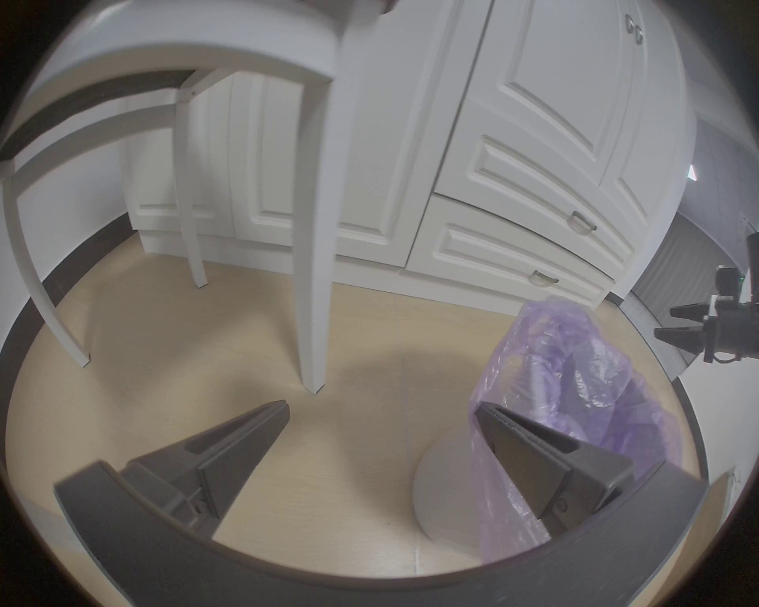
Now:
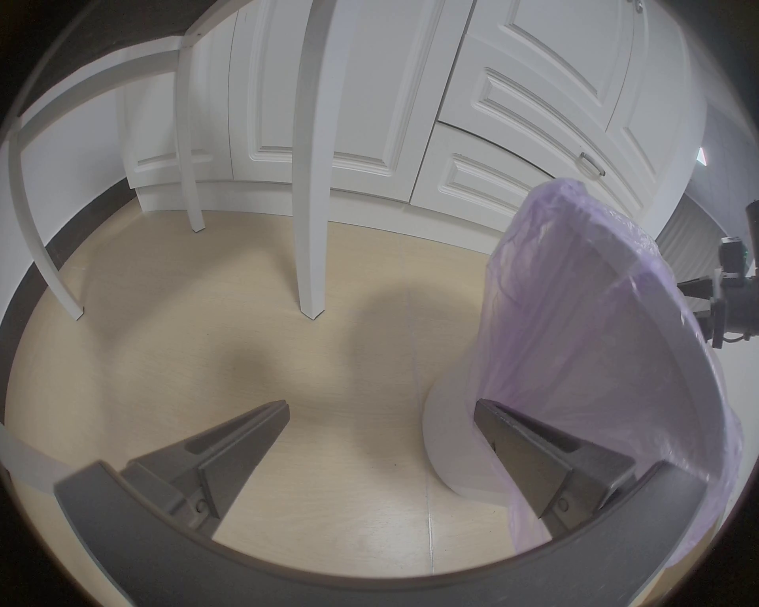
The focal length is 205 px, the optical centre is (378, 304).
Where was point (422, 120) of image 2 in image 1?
[418, 191]
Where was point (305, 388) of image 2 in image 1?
[309, 461]
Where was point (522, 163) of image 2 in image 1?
[514, 227]
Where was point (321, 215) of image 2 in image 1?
[322, 327]
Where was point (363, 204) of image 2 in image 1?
[360, 267]
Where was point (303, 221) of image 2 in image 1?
[305, 332]
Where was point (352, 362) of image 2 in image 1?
[349, 436]
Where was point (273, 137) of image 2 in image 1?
[274, 202]
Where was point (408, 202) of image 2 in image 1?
[404, 267]
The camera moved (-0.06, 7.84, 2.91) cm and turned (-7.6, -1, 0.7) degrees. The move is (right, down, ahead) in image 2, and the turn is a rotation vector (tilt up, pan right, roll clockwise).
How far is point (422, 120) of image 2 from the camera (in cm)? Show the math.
Match in image 1: (418, 191)
Lens distortion: too large to triangulate
Depth by eye ≈ 29.1 cm
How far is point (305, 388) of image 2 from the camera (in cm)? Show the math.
Match in image 1: (309, 461)
Lens distortion: too large to triangulate
Depth by eye ≈ 21.5 cm
